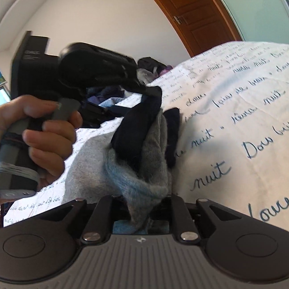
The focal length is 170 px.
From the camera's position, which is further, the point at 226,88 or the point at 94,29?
the point at 94,29

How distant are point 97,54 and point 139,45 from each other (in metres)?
2.44

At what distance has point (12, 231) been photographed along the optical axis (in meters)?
0.04

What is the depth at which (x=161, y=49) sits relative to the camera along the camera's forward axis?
2176 mm

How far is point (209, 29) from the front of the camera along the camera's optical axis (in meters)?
1.88

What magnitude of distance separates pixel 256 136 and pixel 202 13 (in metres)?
2.59

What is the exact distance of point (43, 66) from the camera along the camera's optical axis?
135 millimetres

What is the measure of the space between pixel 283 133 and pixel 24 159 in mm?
252

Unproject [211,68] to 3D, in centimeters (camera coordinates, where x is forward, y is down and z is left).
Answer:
(40.7, -21.3, -18.7)

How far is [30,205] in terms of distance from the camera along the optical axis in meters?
0.42

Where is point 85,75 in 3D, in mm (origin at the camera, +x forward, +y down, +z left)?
(167, -78, 66)

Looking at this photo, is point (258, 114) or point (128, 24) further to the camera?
point (128, 24)

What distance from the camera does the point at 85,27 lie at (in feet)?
6.62

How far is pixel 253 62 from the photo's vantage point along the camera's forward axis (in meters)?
0.29

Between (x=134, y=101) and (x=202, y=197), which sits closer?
(x=202, y=197)

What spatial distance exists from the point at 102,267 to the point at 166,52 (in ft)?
8.52

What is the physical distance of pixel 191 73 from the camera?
0.47 m
